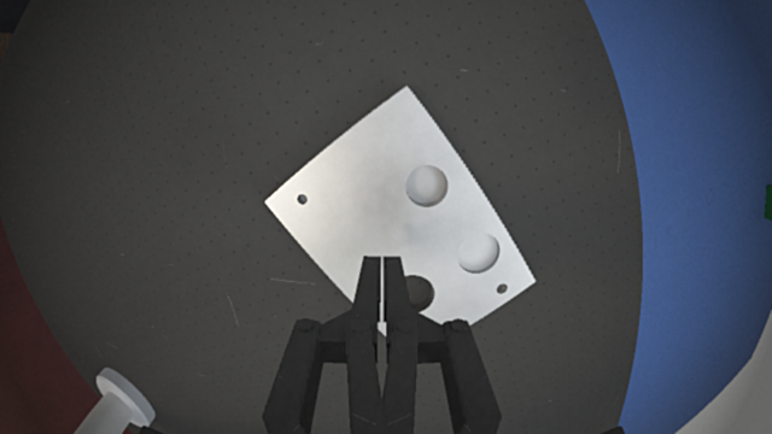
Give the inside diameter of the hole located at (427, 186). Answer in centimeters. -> 2.0
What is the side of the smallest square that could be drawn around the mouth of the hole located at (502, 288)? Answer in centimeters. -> 0.7
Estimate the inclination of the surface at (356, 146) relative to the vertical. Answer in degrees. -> 90
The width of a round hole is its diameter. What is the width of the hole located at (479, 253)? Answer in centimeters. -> 2.3
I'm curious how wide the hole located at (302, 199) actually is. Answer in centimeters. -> 0.5
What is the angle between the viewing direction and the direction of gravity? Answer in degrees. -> 17
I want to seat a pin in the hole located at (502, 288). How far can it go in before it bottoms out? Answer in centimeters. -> 0.5
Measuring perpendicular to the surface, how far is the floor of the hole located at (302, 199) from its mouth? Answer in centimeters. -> 0.6
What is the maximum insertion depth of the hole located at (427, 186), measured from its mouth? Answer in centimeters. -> 0.8
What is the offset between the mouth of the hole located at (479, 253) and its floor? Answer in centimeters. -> 0.3
